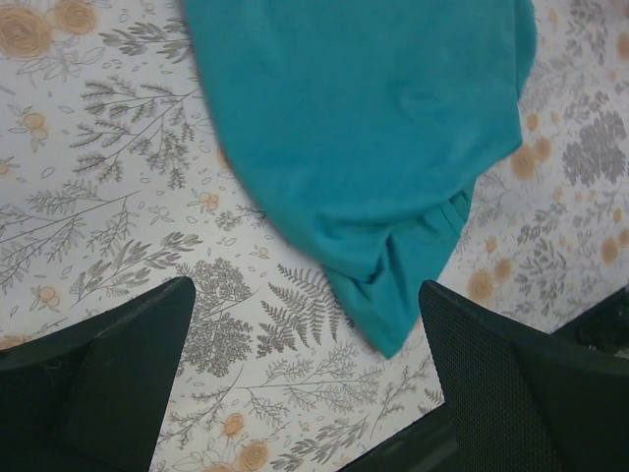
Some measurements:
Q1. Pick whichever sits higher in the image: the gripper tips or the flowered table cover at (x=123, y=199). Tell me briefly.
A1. In the image, the flowered table cover at (x=123, y=199) appears higher than the gripper tips.

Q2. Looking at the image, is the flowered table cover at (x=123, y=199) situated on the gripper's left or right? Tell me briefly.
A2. Left.

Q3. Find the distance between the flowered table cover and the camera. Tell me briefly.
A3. It's 31.1 cm away.

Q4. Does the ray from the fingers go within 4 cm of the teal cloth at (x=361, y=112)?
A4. nope

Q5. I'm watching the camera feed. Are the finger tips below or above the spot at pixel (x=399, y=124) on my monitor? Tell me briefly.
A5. In the camera image, the finger tips are below the spot at pixel (x=399, y=124).

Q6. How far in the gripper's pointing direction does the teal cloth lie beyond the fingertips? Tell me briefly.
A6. The teal cloth is 24.4 cm ahead.

